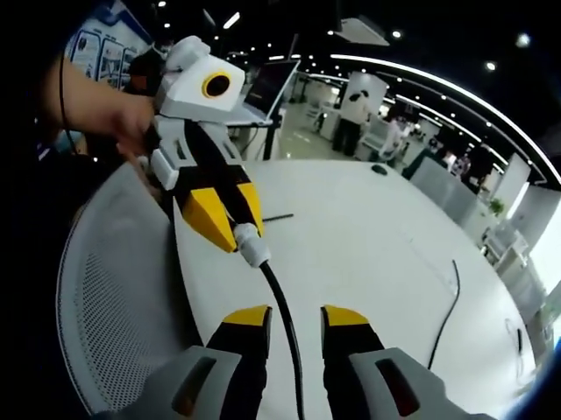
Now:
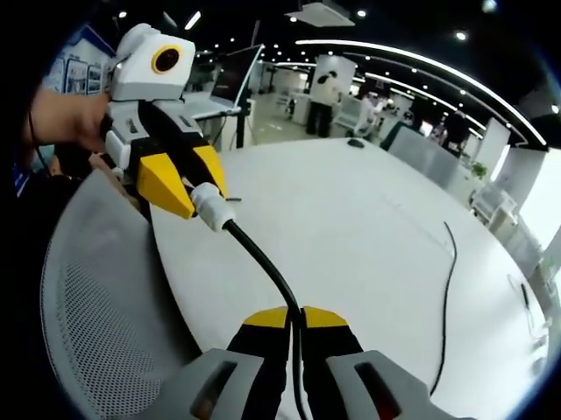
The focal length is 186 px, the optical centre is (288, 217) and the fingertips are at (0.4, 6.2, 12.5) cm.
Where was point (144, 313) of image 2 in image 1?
[153, 304]
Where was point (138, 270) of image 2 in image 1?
[155, 265]
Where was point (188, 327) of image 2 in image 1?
[195, 324]
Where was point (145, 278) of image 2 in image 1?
[160, 273]
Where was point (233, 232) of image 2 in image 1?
[264, 270]
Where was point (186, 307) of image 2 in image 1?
[197, 306]
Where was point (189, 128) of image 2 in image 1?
[233, 159]
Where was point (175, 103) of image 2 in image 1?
[219, 127]
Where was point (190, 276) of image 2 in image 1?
[206, 279]
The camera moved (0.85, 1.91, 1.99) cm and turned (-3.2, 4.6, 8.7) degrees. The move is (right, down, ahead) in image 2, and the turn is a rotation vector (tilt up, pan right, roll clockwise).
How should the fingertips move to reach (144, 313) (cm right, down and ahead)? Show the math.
In image 1: (153, 304)
Lens distortion: too large to triangulate
Depth ≈ 17.3 cm
Right of the camera ≈ -20.1 cm
Down from the camera ≈ 13.4 cm
Offset = (right, down, depth) − fingertips = (-20.1, 13.4, 17.3) − (0.4, 6.2, 12.5) = (-20.5, 7.2, 4.8) cm
Would closing now pinch that exact spot? no
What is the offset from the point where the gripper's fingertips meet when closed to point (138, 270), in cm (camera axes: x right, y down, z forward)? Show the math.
In image 1: (155, 265)
Lens distortion: too large to triangulate
Depth ≈ 21.8 cm
Right of the camera ≈ -24.2 cm
Down from the camera ≈ 8.6 cm
Offset = (right, down, depth) − fingertips = (-24.2, 8.6, 21.8) − (0.4, 6.2, 12.5) = (-24.6, 2.4, 9.3) cm
Would closing now pinch that exact spot? no
